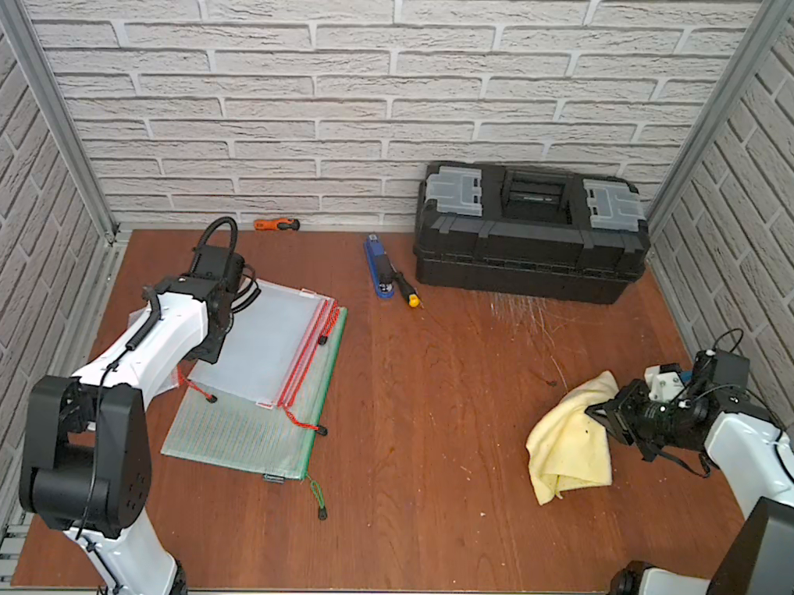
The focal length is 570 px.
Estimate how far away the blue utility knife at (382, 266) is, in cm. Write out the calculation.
Edges: (372, 233), (391, 300)
True span: about 14.4 cm
Apparent span = sqrt((391 - 372)^2 + (300 - 233)^2) = 70 px
Distance = focal length * true span / apparent span = 570 * 14.4 / 70 = 117.3 cm
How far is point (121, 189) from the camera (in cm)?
119.3
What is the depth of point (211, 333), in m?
0.677
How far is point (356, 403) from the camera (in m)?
0.968
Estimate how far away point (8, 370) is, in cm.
91.6
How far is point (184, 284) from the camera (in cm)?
68.5
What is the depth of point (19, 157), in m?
0.943
